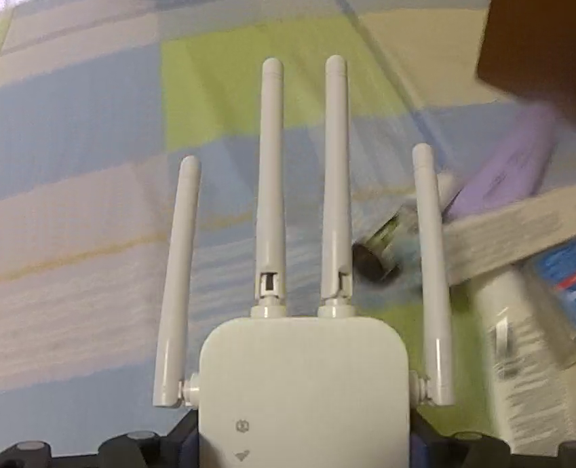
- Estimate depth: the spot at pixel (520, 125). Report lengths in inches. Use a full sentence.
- The camera sees the spot at pixel (520, 125) at a depth of 11.8 inches.
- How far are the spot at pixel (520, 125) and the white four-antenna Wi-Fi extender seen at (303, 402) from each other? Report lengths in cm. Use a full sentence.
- The distance separating the spot at pixel (520, 125) and the white four-antenna Wi-Fi extender seen at (303, 402) is roughly 25.9 centimeters.
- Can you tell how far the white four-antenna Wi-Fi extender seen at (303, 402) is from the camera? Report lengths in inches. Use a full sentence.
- The camera sees the white four-antenna Wi-Fi extender seen at (303, 402) at a depth of 4.7 inches.
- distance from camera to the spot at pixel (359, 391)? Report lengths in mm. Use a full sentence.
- The distance from the camera to the spot at pixel (359, 391) is 119 millimeters.
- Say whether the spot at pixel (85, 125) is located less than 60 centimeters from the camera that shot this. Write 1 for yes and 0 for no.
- 1
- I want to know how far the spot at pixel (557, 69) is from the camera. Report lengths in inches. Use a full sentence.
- The camera sees the spot at pixel (557, 69) at a depth of 12.2 inches.
